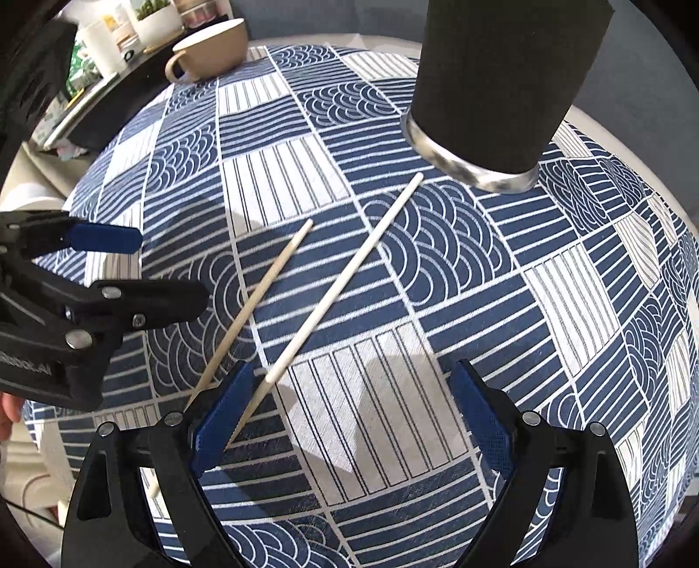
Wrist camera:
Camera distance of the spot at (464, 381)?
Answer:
0.10m.
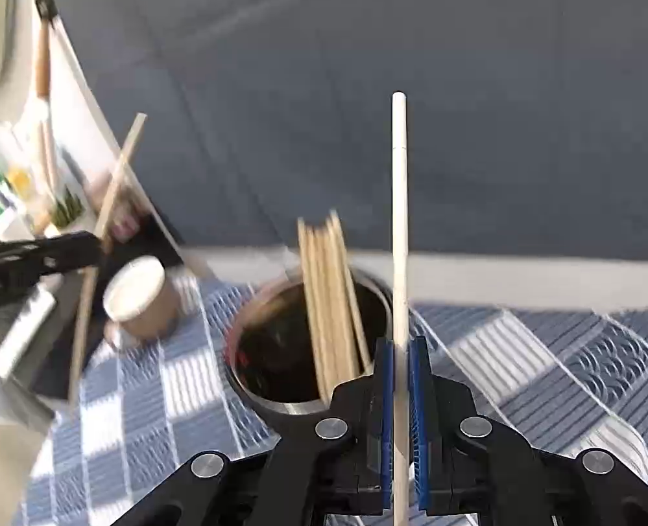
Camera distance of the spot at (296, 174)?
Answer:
0.44m.
